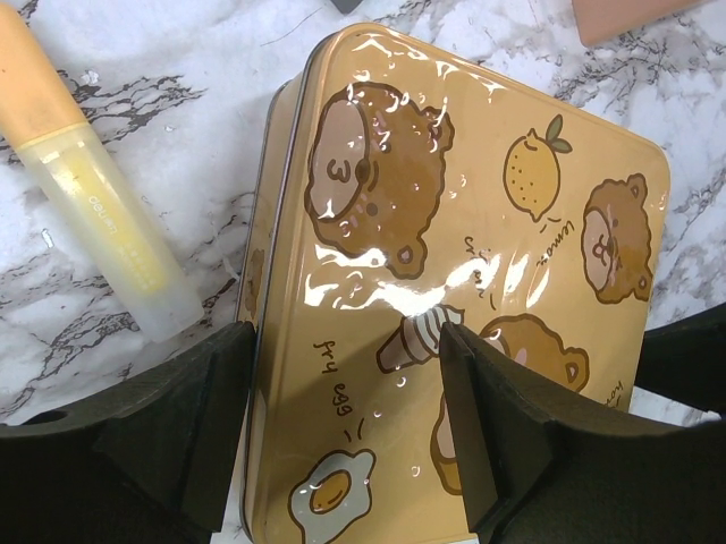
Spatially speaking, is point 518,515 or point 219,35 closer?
point 518,515

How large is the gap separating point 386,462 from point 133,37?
0.181 metres

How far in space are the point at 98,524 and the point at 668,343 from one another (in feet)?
0.830

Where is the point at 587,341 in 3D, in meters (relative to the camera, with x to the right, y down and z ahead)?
(0.099, 0.029, 0.198)

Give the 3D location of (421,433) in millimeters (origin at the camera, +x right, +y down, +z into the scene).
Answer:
(20, 58, 164)

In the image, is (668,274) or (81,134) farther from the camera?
(668,274)

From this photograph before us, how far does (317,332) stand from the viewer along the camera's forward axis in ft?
0.462

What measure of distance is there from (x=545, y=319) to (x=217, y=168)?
0.149 meters

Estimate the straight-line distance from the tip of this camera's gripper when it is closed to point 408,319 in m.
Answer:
0.023

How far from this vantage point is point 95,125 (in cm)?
16.0

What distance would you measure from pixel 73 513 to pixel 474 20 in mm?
263

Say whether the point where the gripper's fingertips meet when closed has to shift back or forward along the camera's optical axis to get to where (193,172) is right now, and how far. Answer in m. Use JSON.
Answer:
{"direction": "forward", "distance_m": 0.027}

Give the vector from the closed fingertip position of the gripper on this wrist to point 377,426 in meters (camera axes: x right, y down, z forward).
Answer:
(0.010, 0.033, 0.005)

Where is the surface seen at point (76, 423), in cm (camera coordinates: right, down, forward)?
(-4.4, 2.2, 6.7)

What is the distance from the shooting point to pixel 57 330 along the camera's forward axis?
15.9cm

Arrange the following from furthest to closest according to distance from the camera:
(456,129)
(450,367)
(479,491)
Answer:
(456,129)
(450,367)
(479,491)

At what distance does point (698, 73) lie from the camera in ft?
1.107

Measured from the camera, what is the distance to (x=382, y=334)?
0.501 ft

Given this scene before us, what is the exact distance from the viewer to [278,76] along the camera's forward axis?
0.190m

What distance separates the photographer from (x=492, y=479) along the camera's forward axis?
3.59 inches

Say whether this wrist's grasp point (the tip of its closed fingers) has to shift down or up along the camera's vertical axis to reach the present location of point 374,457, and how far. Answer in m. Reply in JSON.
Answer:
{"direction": "down", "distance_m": 0.044}

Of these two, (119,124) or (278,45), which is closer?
(119,124)

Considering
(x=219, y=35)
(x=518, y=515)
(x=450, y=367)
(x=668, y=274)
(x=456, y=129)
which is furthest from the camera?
(x=668, y=274)

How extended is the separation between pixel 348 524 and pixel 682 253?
33.7 cm

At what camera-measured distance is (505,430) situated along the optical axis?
83 mm

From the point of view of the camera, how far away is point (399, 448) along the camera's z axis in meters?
0.160

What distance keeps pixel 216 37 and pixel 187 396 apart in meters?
0.148
